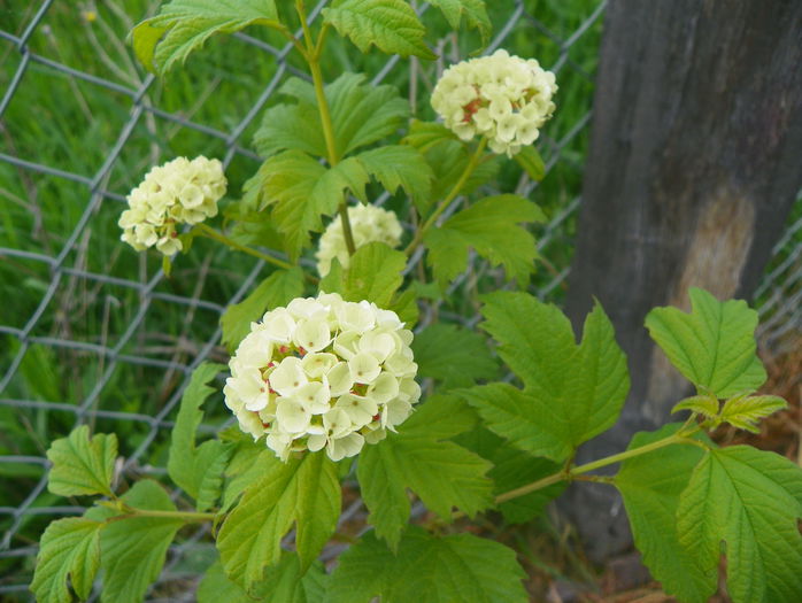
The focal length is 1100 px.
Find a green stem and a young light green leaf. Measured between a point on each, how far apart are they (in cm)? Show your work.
Green stem: at (599, 465), depth ~ 38.6 cm
Young light green leaf: at (550, 377), depth ~ 39.2 cm
Gap in the image plane ~ 3.5 cm
Depth gap = 39.2 - 38.6 = 0.6 cm
Distance = sqrt(gap in the image plane**2 + depth gap**2) = sqrt(3.5**2 + 0.6**2) = 3.6 cm
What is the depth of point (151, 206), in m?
0.408
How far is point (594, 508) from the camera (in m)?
0.575
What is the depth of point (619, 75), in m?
0.466
